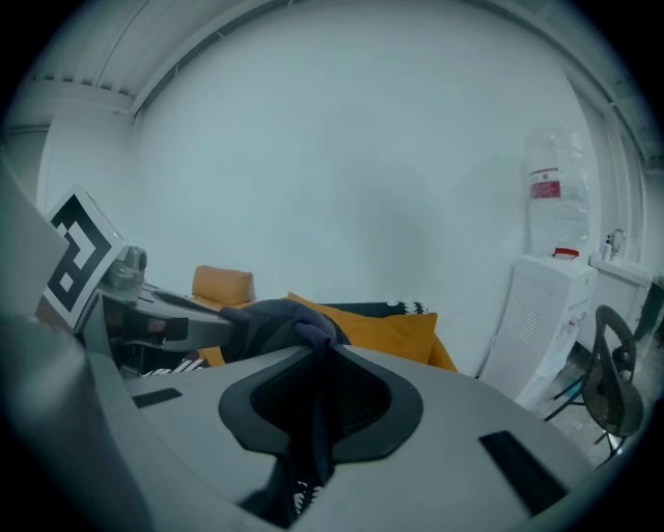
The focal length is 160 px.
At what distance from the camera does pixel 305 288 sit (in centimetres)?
66.8

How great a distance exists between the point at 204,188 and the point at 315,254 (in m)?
0.710

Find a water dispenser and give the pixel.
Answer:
[550,302]

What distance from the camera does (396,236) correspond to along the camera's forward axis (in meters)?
0.546

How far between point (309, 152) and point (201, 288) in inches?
30.81

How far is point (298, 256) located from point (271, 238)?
14.3 centimetres

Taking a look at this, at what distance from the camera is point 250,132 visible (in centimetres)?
54.1

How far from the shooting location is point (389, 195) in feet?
1.693

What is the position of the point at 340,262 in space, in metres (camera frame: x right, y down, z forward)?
(0.036, -0.012, 0.611)

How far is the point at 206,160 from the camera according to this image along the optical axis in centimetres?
61.0

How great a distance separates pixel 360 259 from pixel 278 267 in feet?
1.158

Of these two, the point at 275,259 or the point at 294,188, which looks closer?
the point at 294,188

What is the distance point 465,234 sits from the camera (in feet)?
1.586

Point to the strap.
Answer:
[309, 437]

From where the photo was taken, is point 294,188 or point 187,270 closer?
point 294,188

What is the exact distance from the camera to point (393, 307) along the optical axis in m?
0.573

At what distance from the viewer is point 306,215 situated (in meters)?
0.593

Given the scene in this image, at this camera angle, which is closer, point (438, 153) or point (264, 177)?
point (438, 153)

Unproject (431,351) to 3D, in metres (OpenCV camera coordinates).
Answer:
(0.341, 0.296, 0.446)
